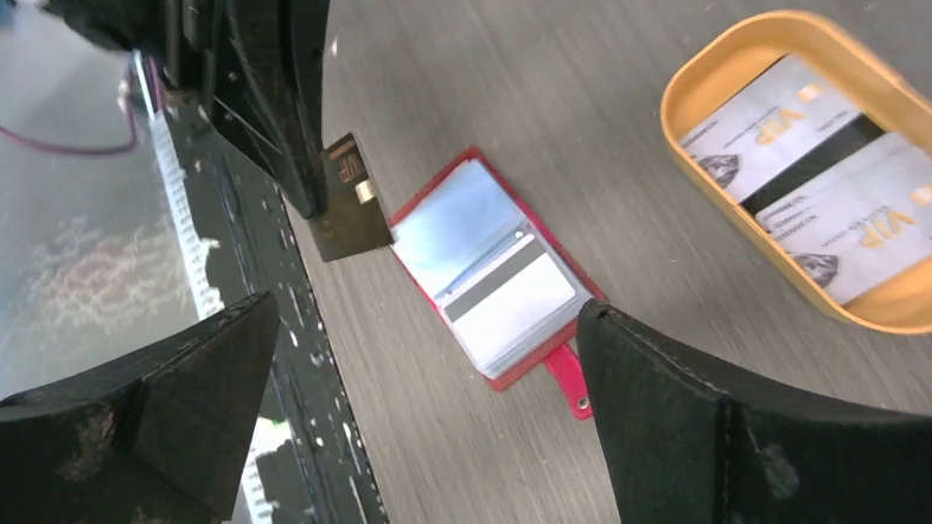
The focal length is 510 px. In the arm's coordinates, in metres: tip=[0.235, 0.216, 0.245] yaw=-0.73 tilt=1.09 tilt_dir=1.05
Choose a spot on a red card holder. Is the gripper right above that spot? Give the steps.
Red card holder: pixel (554, 352)
Where the gripper would land: (545, 323)
Gap right in the picture: about 0.003 m
Gap up in the picture: about -0.020 m
Picture right, in the arm's axes = (cos(yaw), sin(yaw)) = (cos(-0.73), sin(-0.73)) = (0.745, -0.667)
Picture up, in the arm's axes = (-sin(yaw), cos(yaw)) = (0.667, 0.745)
Move = gap right * picture right + gap up * picture up = 0.003 * (0.745, -0.667) + (-0.020) * (0.667, 0.745) = (-0.011, -0.017) m
Goal = tip + move = (0.235, 0.216) + (-0.011, -0.017) = (0.224, 0.199) m
Length of the move = sqrt((-0.011)^2 + (-0.017)^2) = 0.02025 m
Lined up (within 0.02 m)? 0.02025 >= 0.02, so no
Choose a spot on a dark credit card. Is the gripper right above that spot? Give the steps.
Dark credit card: pixel (351, 232)
Where the gripper would land: (545, 323)
Gap right in the picture: about -0.073 m
Gap up in the picture: about 0.043 m
Picture right, in the arm's axes = (cos(yaw), sin(yaw)) = (cos(-0.73), sin(-0.73)) = (0.745, -0.667)
Picture up, in the arm's axes = (-sin(yaw), cos(yaw)) = (0.667, 0.745)
Move = gap right * picture right + gap up * picture up = -0.073 * (0.745, -0.667) + 0.043 * (0.667, 0.745) = (-0.026, 0.081) m
Goal = tip + move = (0.235, 0.216) + (-0.026, 0.081) = (0.209, 0.297) m
Length of the move = sqrt((-0.026)^2 + 0.081^2) = 0.085 m
Lined up (within 0.02 m)? 0.085 >= 0.02, so no
